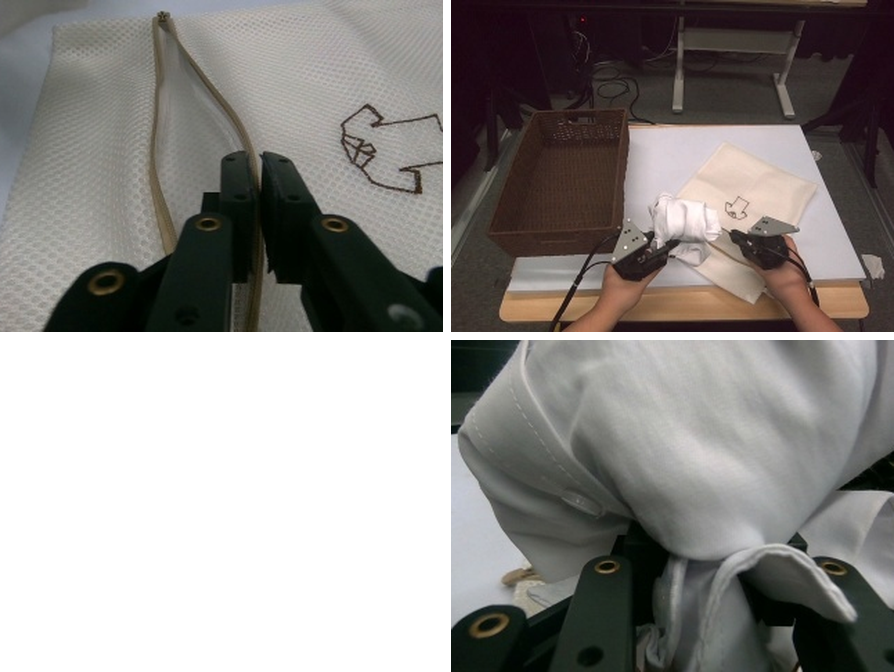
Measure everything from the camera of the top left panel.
Need to know the nearer one: point <91, 223> or the tan zipper at <154, 140>. Answer in JSON.
=> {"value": "point <91, 223>"}
Depth check: is point <361, 32> in front of point <373, 197> from the camera's point of view? Answer in JSON.
=> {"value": false}
What's the distance from my viewpoint to point <39, 281> (centimetres)? Roughly is fine. Answer in JSON.
=> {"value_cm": 12}
distance camera point <159, 240>
(in centimetres) Roughly is fine. Answer in JSON.
=> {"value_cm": 13}
Point <249, 101> — depth (centimetres)? Roughly is fine. Answer in JSON.
=> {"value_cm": 18}
Give me the range from the camera to point <286, 104>. (in centimetres) Roughly is fine. Answer in JSON.
=> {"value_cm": 18}
dist the tan zipper at <154, 140> to point <373, 197> (centimetres)? Roughly is fine. Answer in JSON.
=> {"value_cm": 11}
